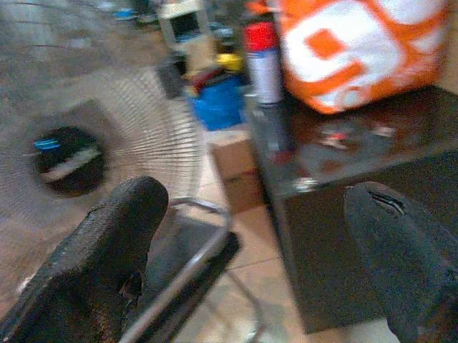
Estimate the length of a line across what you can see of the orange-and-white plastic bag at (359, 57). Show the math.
True size ≈ 33.7 cm
Endpoints: (283, 57), (439, 57)
Size in pixels = 439 - 283 = 156 px
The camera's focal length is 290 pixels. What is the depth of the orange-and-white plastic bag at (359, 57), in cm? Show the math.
Distance from the camera = focal length × true size / size in pixels = 290 × 33.7 / 156 = 62.6 cm
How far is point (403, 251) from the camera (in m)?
0.069
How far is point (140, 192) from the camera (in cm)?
8.7
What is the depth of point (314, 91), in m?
0.667
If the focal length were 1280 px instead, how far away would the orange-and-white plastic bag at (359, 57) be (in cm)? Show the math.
Distance from the camera = focal length × true size / size in pixels = 1280 × 33.7 / 156 = 276.5 cm
